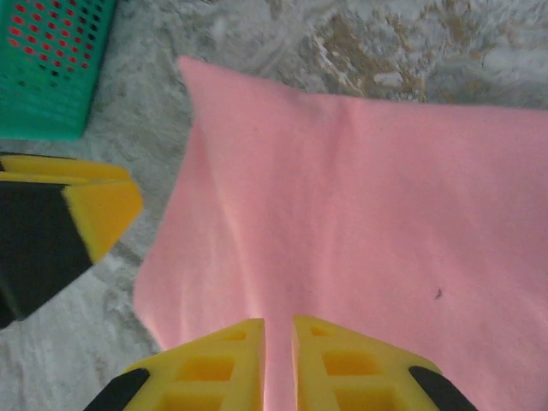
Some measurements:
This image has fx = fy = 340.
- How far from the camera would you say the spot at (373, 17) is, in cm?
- 19.5 centimeters
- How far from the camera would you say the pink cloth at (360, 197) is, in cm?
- 18.6 centimeters
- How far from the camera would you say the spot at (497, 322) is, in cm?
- 14.4 centimeters
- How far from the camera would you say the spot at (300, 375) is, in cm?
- 6.9 centimeters
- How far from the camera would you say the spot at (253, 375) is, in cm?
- 6.5 centimeters
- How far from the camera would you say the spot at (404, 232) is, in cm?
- 17.1 centimeters
